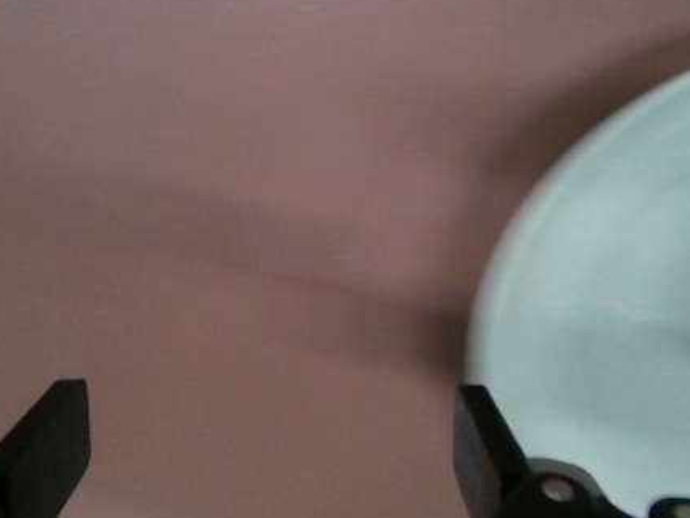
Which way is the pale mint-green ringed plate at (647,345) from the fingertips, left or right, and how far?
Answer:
right by 13.1 cm
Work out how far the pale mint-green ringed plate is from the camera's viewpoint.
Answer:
22.4 cm
